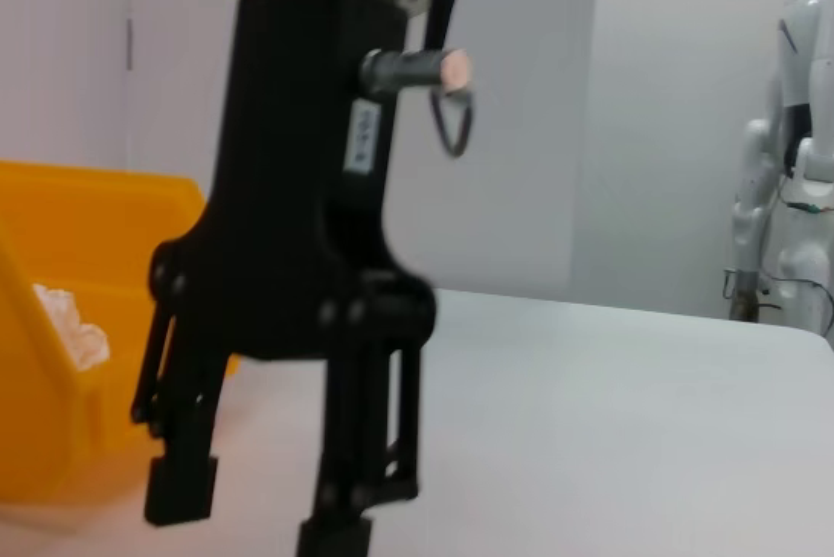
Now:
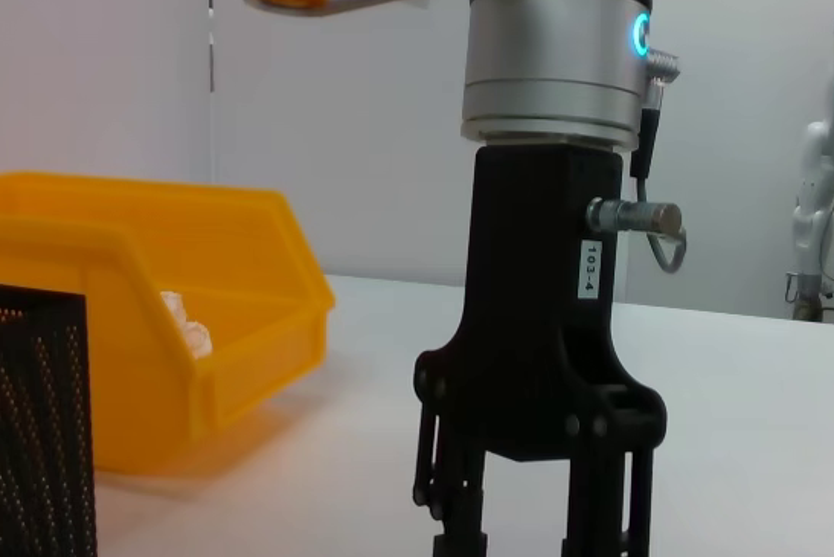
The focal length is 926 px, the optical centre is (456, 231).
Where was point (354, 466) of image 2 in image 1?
[268, 488]
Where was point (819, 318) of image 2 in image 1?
[755, 314]
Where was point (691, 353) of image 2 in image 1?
[639, 357]
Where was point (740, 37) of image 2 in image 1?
[684, 32]
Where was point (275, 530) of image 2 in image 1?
out of view
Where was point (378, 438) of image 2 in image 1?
[298, 455]
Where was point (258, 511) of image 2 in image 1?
[151, 546]
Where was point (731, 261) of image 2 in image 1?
[671, 257]
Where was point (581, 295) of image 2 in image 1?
moved
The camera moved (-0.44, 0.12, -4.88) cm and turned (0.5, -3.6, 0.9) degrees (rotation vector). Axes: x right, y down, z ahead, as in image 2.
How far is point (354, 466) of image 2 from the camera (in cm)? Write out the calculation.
Same point in image 1: (268, 488)
Lens distortion: small
With the camera's turn undone = (268, 488) rotated by (-0.5, 3.6, -0.9) degrees = (332, 496)
Shift in y = 496 - 466 = 30 px
Pixels from centre = 496 - 231 = 265 px
Depth = (focal length · move down - pixels from centre · move ahead) / shift = (926 · 0.12 - 265 · (-4.88)) / 30 = (111.12 - (-1293.2)) / 30 = 1404.32 / 30 = 46.8 cm
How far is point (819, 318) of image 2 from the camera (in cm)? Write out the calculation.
Same point in image 1: (755, 314)
Lens distortion: small
With the camera's turn undone = (755, 314) rotated by (-0.5, 3.6, -0.9) degrees = (822, 319)
Shift in x = 822 - 819 = 3 px, too small to triangulate
Depth by eye ≈ 236.0 cm
